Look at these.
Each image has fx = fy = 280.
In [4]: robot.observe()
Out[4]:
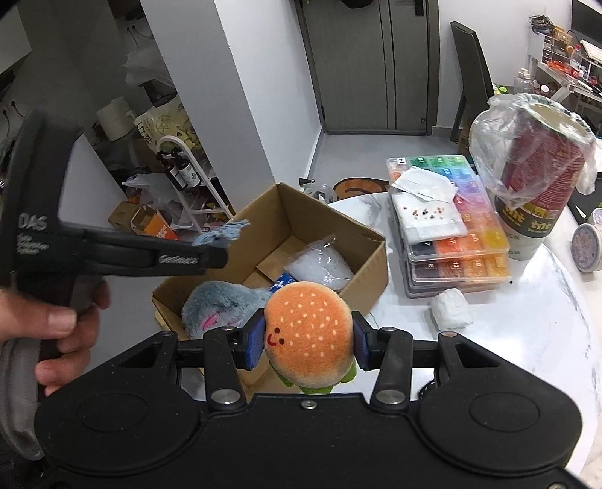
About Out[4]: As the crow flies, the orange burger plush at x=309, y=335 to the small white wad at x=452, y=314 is 21.9 cm.
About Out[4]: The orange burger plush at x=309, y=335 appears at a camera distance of 11.7 cm.
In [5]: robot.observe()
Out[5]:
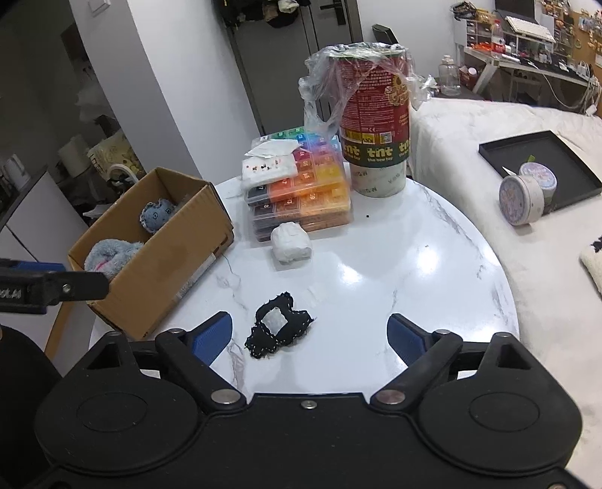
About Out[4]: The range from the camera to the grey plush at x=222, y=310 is 27.1 cm.
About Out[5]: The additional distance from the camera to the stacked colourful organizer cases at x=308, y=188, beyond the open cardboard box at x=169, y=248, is 5.2 cm.
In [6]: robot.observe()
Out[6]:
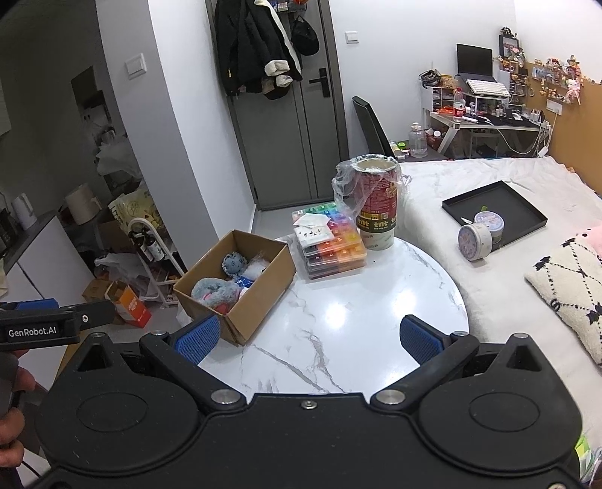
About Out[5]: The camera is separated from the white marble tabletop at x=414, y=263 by 30.6 cm.
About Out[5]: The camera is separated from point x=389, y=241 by 33.4 cm.
